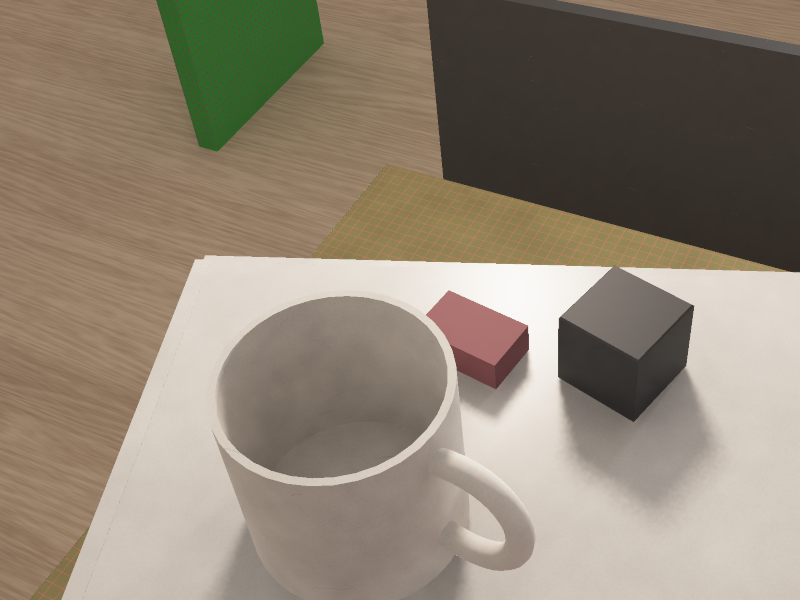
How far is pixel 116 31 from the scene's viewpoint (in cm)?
327.4

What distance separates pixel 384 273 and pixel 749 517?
202 mm

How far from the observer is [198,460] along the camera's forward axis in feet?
1.482

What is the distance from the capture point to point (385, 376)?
42.7 centimetres

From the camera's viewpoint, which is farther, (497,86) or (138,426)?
(497,86)

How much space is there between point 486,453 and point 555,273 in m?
0.107

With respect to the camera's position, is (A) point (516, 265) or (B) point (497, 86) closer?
(A) point (516, 265)

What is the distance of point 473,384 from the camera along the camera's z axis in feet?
1.526

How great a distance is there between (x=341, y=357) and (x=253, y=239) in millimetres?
2158

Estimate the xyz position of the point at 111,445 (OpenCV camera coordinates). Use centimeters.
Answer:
(-57.6, 29.1, 216.2)

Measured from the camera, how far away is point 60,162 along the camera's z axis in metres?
2.840

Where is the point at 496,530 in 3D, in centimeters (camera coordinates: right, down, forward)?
(3.7, 8.8, 41.4)

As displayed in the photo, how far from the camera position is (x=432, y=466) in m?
0.356

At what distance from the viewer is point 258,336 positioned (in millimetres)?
396

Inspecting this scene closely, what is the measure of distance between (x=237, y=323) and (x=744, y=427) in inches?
9.02

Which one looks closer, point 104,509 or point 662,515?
point 662,515

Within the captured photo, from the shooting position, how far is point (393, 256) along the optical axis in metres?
1.237
